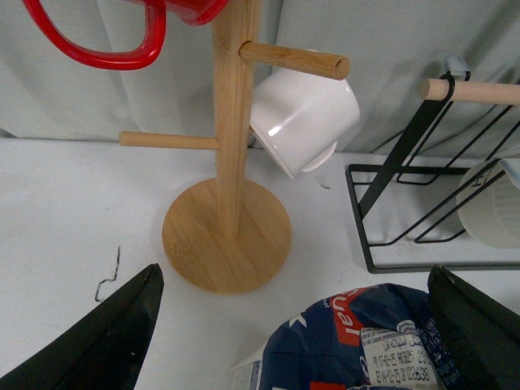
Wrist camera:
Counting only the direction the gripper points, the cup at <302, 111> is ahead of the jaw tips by 13.2 cm.
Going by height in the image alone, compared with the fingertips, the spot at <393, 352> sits lower.
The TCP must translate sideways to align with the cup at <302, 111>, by 1.9 cm right.
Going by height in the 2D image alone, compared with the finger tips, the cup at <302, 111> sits higher.
